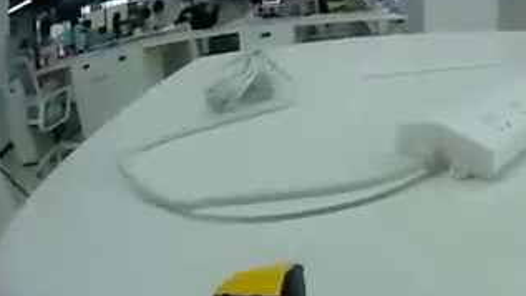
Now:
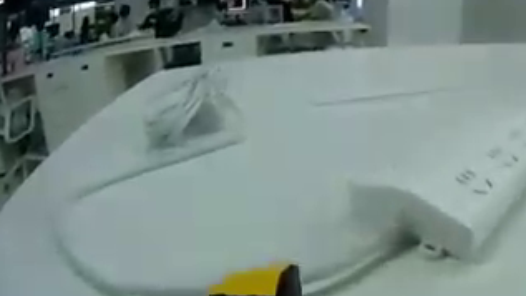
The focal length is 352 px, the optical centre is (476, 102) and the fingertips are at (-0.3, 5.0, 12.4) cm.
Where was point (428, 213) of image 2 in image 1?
[459, 142]
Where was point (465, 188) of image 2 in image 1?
[489, 125]
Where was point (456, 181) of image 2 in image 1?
[481, 121]
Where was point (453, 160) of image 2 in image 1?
[480, 107]
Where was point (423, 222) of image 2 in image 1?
[454, 149]
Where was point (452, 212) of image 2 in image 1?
[477, 139]
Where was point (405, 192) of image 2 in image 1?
[441, 125]
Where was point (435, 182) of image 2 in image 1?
[464, 120]
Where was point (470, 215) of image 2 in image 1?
[492, 143]
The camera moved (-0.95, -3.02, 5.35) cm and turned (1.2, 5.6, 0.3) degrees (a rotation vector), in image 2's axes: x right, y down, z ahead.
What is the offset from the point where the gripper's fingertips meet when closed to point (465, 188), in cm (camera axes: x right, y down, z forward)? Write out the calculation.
In image 1: (489, 125)
Lens distortion: small
Without the rotation = (489, 125) rotated by (-1.2, -5.6, -0.3) degrees = (455, 132)
Shift in y = 132 - 188 = -56 px
Pixels from centre = 132 - 102 = 30 px
Depth = (focal length * move down - pixels from centre * move ahead) / shift = (352 * (-3.02) - 30 * 5.35) / (-56) = (-1063.04 - 160.5) / (-56) = -1223.54 / (-56) = 21.8 cm
Right of the camera = (x - centre x) * depth / focal length = (465 - 476) * 21.8 / 352 = -0.7 cm
Down from the camera = (y - centre y) * depth / focal length = (188 - 102) * 21.8 / 352 = 5.3 cm
Offset = (right, down, depth) - fingertips = (-0.7, 5.3, 21.8) - (-0.3, 5.0, 12.4) = (-0.4, 0.3, 9.4) cm
If I closed now, would that point be between the fingertips? no
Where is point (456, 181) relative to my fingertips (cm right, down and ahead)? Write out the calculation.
In image 1: (481, 121)
Lens distortion: small
Without the rotation = (481, 121) rotated by (-1.2, -5.6, -0.3) degrees = (447, 129)
Shift in y = 129 - 181 = -52 px
Pixels from centre = 129 - 102 = 27 px
Depth = (focal length * move down - pixels from centre * move ahead) / shift = (352 * (-3.02) - 27 * 5.35) / (-52) = (-1063.04 - 144.45) / (-52) = -1207.49 / (-52) = 23.2 cm
Right of the camera = (x - centre x) * depth / focal length = (456 - 476) * 23.2 / 352 = -1.3 cm
Down from the camera = (y - centre y) * depth / focal length = (181 - 102) * 23.2 / 352 = 5.2 cm
Offset = (right, down, depth) - fingertips = (-1.3, 5.2, 23.2) - (-0.3, 5.0, 12.4) = (-1.0, 0.2, 10.8) cm
If I closed now, would that point be between the fingertips? no
